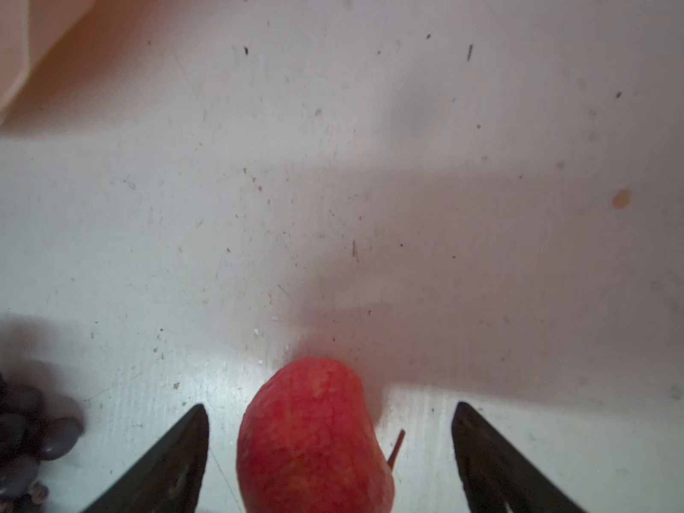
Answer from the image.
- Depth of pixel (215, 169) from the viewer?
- Roughly 13.5 cm.
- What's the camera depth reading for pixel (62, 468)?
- Roughly 15.2 cm.
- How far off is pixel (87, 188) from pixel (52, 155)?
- Roughly 2.6 cm.
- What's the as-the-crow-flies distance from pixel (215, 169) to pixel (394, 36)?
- Roughly 9.9 cm.
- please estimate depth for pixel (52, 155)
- Roughly 14.1 cm.
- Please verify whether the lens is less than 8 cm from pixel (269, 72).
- No.
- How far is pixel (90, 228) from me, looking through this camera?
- Roughly 14.1 cm.
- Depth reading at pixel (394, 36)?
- Roughly 12.7 cm.
